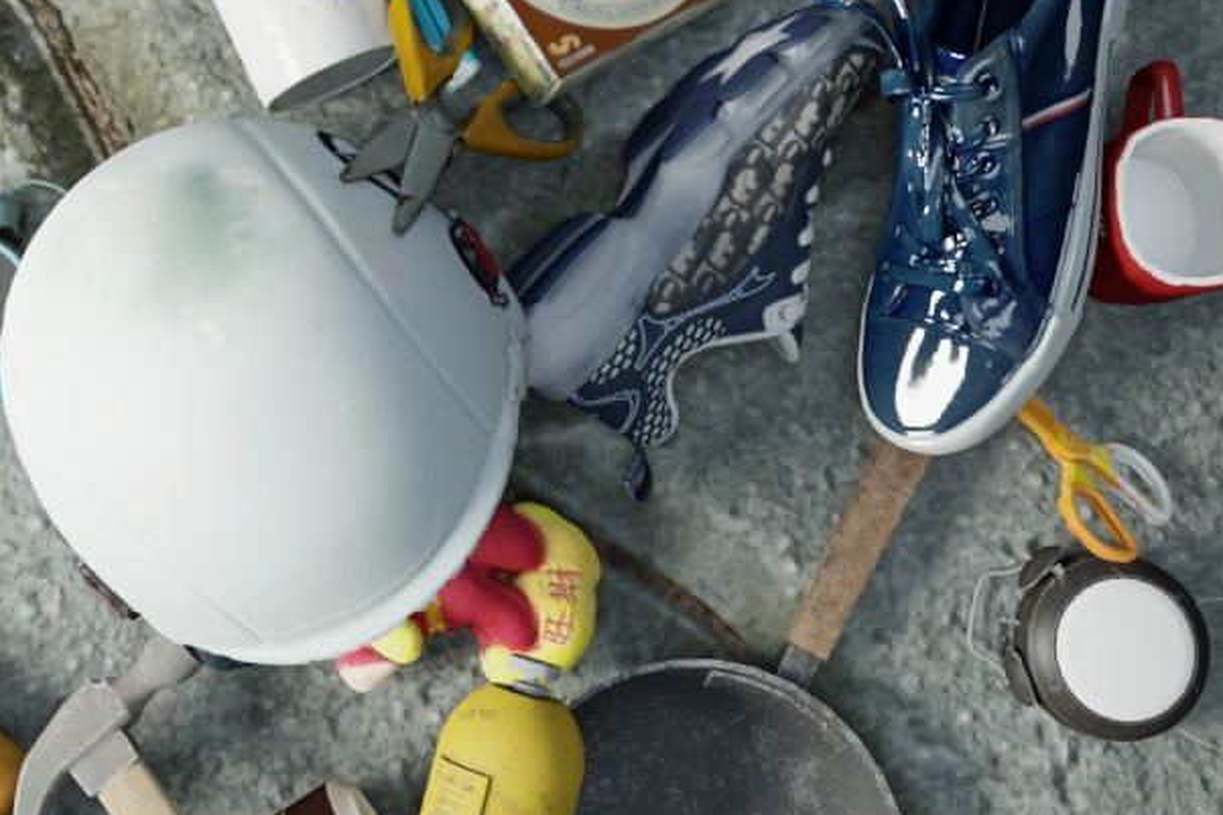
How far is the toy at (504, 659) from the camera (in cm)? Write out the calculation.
Opposite edges: (359, 692), (562, 515)
Physical size ≈ 13.3 cm
Size in the image = sqrt((562 - 359)^2 + (692 - 515)^2) = 269 px
Focal length ≈ 1860 px
Depth = focal length * physical size / size in the image = 1860 * 13.3 / 269 = 92.0 cm
